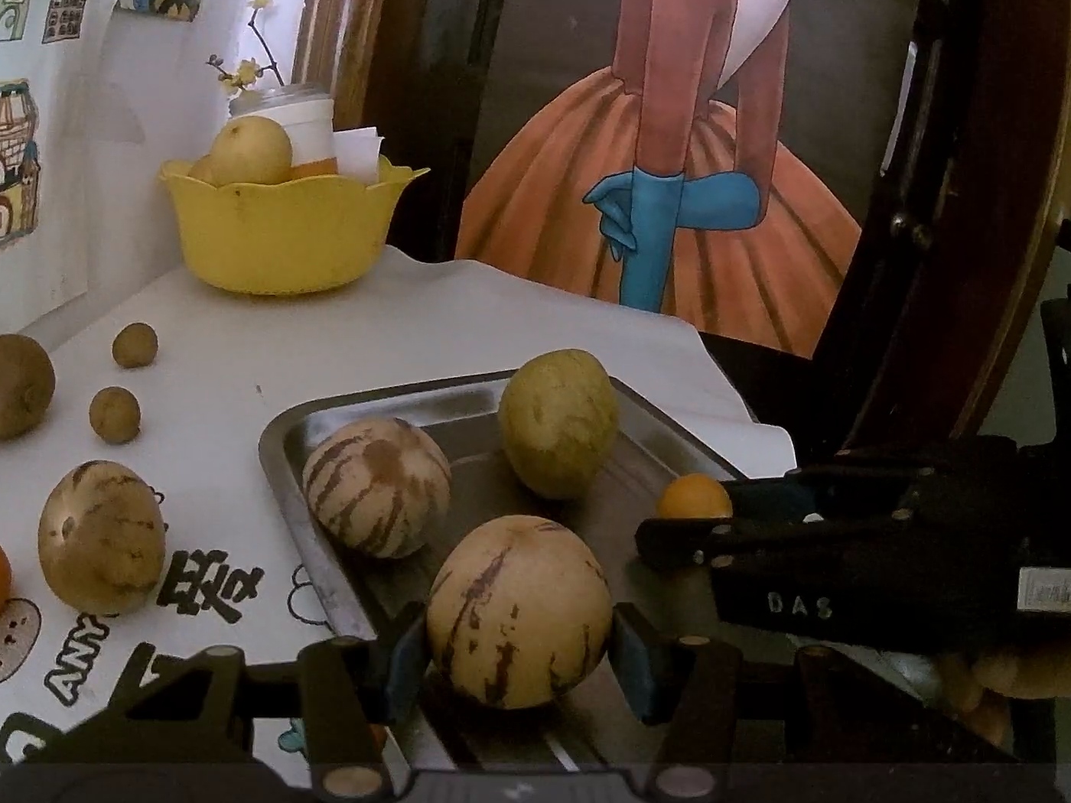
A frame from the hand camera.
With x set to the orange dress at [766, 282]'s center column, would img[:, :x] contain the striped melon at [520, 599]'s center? yes
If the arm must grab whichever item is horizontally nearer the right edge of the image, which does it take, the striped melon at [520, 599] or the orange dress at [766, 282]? the orange dress
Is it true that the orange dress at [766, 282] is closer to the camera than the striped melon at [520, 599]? no
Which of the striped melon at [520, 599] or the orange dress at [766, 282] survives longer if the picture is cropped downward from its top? the striped melon
